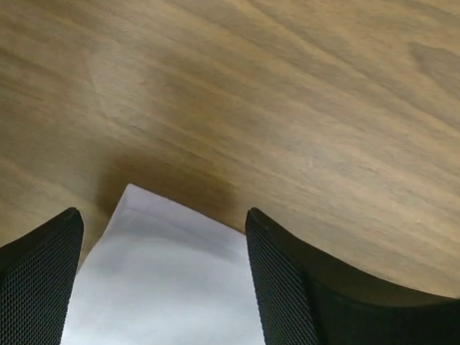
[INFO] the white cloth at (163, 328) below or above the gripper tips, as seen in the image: below
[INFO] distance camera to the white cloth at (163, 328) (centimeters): 17.8
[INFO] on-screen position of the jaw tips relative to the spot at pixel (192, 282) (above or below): above
